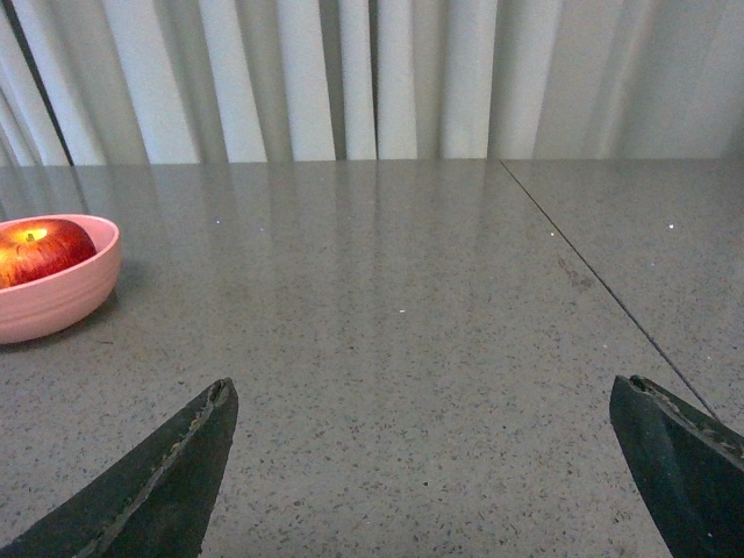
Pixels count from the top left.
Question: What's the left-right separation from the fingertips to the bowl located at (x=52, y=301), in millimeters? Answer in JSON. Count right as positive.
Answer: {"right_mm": -216}

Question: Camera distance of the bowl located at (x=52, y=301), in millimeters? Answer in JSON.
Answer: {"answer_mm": 298}

